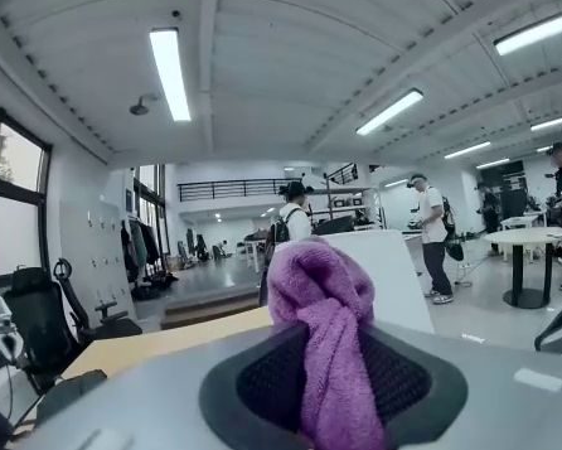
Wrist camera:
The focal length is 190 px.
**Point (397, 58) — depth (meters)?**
1.458 meters

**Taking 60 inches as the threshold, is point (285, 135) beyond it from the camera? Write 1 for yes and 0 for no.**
1

